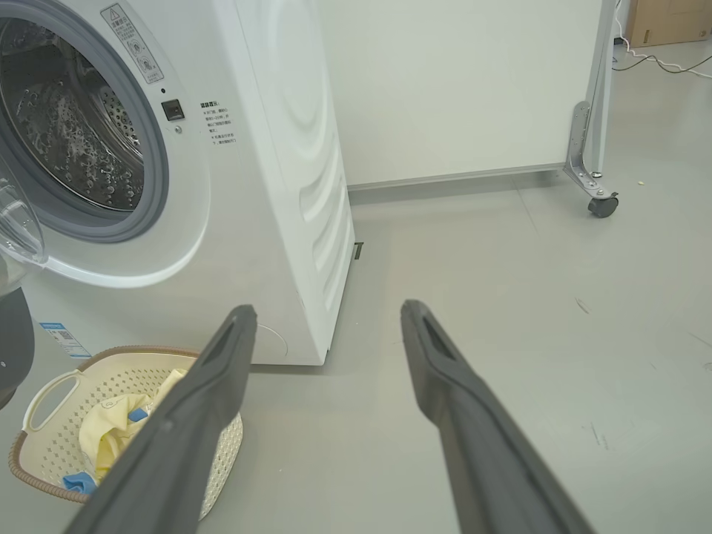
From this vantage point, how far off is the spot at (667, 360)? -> 0.593 meters
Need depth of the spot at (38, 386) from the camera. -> 0.741 meters
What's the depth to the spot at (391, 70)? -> 0.927 meters
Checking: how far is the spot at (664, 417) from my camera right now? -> 0.522 meters
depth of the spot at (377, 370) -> 0.655 meters
